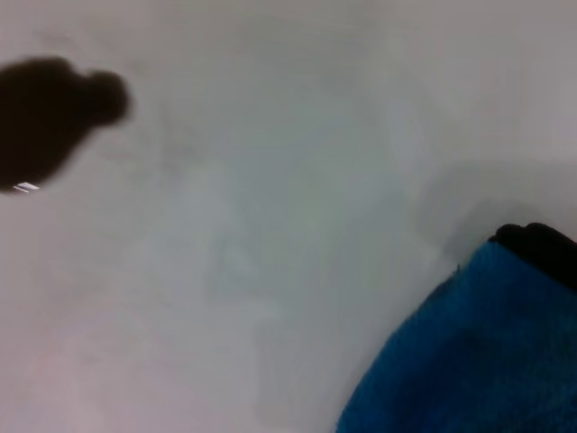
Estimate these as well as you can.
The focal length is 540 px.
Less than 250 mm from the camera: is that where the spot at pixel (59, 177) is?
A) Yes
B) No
A
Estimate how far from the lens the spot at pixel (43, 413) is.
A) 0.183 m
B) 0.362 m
A
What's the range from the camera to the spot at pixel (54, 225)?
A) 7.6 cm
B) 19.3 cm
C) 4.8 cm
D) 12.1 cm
B
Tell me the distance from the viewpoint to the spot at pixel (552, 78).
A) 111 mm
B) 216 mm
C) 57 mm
B
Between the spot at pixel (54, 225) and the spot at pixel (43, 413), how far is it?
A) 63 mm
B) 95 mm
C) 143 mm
A
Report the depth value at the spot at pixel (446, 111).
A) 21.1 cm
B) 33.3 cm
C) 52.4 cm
A
